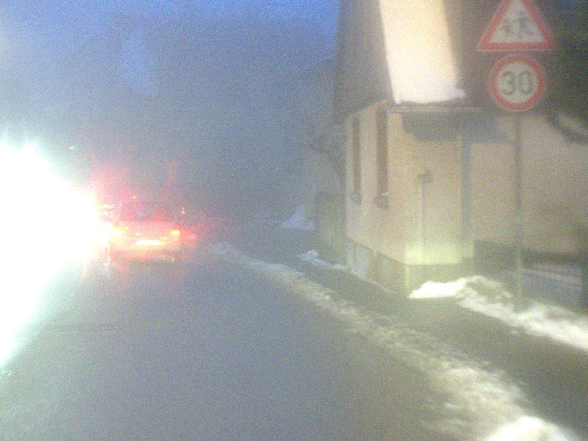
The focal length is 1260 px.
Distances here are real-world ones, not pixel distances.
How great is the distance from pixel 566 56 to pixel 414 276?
4.39 meters

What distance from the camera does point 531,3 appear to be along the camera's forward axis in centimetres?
1302

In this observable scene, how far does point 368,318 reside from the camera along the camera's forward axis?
14.5 metres

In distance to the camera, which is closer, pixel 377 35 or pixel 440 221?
pixel 440 221

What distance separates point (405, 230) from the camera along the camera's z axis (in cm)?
1737

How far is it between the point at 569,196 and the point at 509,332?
4013mm

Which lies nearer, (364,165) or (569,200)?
(569,200)

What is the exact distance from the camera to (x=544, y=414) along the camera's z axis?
8112 millimetres

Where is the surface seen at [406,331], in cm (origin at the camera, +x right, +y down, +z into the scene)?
(113, 111, 1269)

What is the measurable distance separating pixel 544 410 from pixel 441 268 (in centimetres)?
826

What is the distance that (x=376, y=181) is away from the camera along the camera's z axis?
2032cm

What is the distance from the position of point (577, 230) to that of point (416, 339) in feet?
17.3

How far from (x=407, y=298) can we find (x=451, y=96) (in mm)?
4388

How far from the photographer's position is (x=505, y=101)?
13101mm

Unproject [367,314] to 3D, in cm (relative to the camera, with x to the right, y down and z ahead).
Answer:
(88, 111, 1498)

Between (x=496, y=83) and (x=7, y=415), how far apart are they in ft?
21.3

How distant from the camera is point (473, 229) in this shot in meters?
16.4

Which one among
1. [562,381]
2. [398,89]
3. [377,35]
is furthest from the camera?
[377,35]

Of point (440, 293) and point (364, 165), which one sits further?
point (364, 165)

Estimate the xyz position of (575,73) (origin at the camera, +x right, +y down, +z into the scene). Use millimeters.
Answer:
(2904, -1507, 12960)

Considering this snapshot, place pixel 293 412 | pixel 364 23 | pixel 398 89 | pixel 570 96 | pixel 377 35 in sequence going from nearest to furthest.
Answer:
pixel 293 412 → pixel 570 96 → pixel 398 89 → pixel 377 35 → pixel 364 23

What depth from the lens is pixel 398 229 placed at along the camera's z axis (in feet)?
58.1

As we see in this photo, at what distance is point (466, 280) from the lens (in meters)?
16.4
